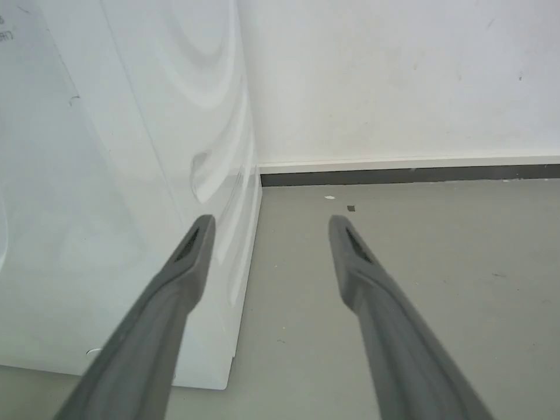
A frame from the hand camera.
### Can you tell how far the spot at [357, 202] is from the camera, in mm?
716 mm

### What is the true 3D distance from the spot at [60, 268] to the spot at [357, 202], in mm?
618 mm

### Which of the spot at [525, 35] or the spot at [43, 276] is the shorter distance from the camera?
the spot at [43, 276]

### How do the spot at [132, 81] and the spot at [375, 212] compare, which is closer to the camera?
the spot at [132, 81]

